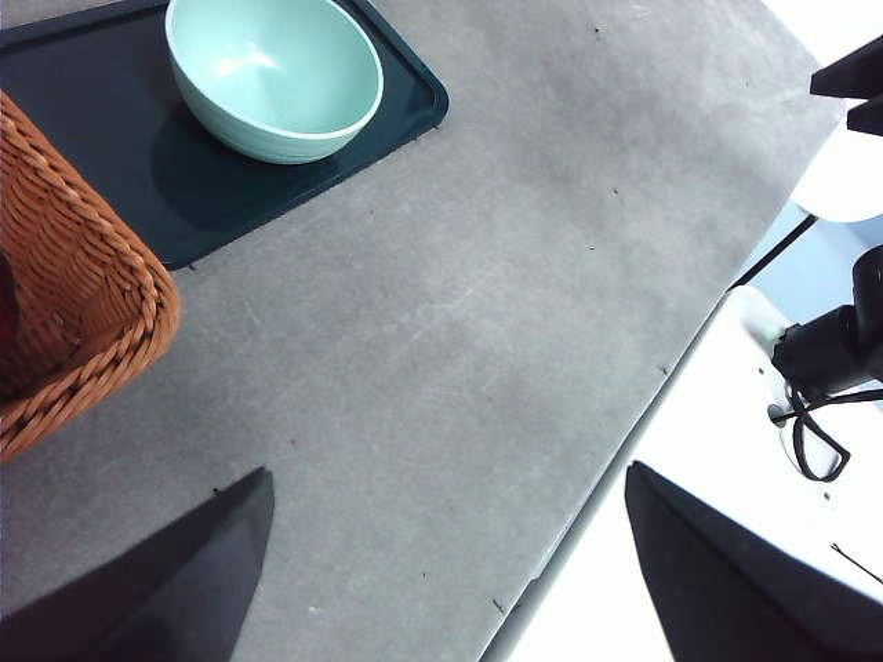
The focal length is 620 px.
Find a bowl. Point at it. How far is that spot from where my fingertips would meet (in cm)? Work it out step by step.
Where the fingertips would meet: at (456, 482), depth ≈ 12.3 cm
Bowl: at (273, 76), depth ≈ 41.3 cm
Ahead = object depth - fingertip depth = 41.3 - 12.3 = 29.0 cm
Right of the fingertips ≈ -11.8 cm
Down from the fingertips ≈ -19.8 cm
Distance = √(ahead² + right² + down²) = √(29.0² + (-11.8)² + (-19.8)²) = 37.0 cm
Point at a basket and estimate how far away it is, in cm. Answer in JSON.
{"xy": [69, 311], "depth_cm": 28.9}
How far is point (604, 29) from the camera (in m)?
0.626
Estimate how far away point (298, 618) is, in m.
0.297
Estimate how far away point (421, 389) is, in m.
0.374
